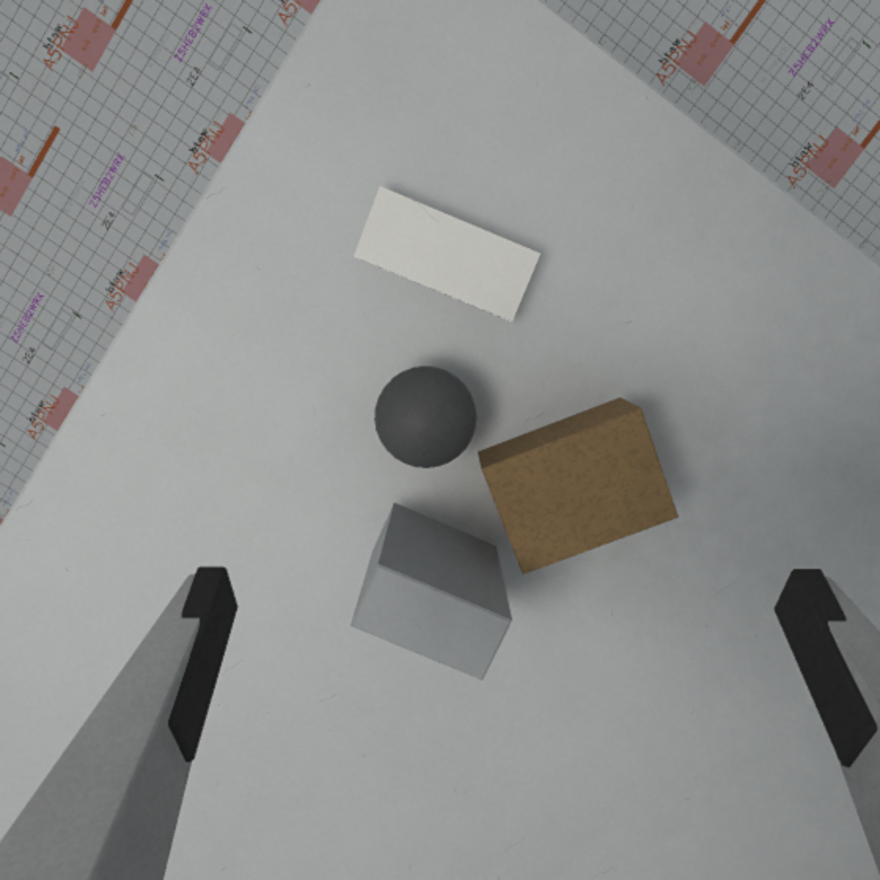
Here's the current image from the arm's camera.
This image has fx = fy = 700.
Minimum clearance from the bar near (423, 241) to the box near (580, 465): 4.9 centimeters
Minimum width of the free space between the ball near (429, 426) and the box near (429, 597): 2.4 centimeters
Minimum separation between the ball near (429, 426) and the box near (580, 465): 0.8 centimeters
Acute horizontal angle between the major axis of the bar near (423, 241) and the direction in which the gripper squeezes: 22°
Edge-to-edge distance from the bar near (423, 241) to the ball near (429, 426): 3.0 centimeters
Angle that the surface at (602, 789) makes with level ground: 0°
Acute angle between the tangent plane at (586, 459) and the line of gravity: 90°
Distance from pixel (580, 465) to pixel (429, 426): 6.3 centimeters
